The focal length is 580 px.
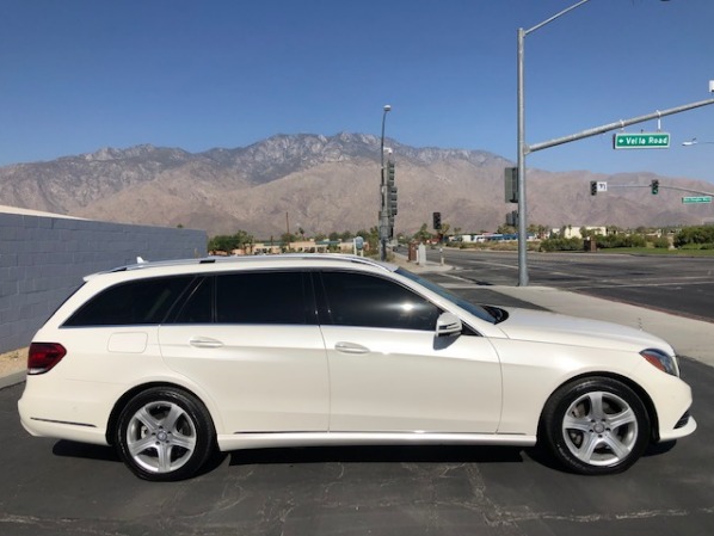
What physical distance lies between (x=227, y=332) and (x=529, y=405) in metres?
2.21

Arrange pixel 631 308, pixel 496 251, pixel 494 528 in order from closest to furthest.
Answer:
pixel 494 528 → pixel 631 308 → pixel 496 251

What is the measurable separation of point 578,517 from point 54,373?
3.74m

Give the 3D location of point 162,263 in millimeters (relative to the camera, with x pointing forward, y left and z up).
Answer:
(4734, 1571, 38)

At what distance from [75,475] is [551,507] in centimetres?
346

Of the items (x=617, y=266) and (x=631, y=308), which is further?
(x=617, y=266)

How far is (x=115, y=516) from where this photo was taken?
3.80 meters

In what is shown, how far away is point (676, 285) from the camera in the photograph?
19641mm

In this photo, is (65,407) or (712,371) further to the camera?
(712,371)

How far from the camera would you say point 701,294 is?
16781mm

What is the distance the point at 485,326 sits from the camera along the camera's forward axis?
4.28 meters

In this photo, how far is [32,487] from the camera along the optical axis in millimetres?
4275

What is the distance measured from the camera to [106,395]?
13.8 feet

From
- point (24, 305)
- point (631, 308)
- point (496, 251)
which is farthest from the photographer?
point (496, 251)

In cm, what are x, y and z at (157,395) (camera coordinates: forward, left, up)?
(420, 144, -92)

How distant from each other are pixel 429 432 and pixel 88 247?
930 cm

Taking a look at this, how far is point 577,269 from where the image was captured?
1248 inches

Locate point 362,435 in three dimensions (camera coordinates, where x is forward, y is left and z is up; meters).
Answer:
(4.14, -0.04, -1.18)

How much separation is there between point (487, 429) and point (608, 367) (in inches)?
37.5

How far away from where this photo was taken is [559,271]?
2980 centimetres

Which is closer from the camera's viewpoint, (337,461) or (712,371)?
(337,461)

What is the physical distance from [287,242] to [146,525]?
6322 centimetres

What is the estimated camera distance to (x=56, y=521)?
3.76 meters
